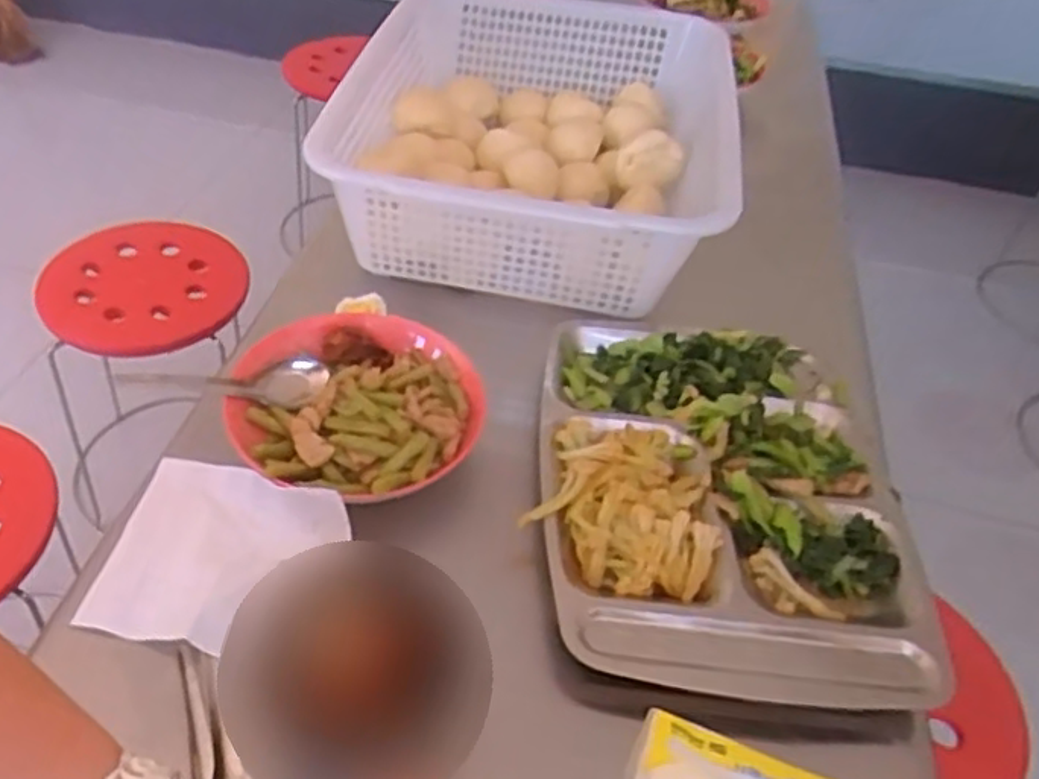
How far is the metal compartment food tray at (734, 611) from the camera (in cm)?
63.9
